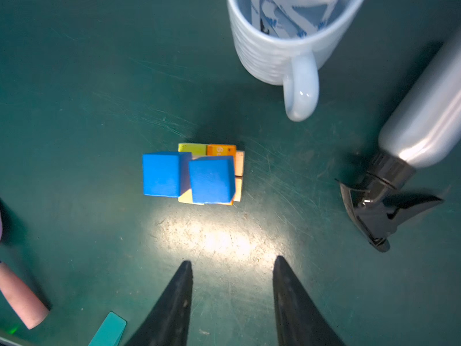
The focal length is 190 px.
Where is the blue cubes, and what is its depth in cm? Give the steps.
Location: (211, 180)
Edge pixels: (211, 156), (212, 203)
Size in pixels = sqrt((212 - 211)^2 + (203 - 156)^2) = 47 px
Real size: about 3.2 cm
Depth = focal length * real size / size in pixels = 190 * 3.2 / 47 = 12.9 cm
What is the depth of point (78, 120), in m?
0.26
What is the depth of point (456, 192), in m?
0.19
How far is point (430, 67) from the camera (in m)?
0.16
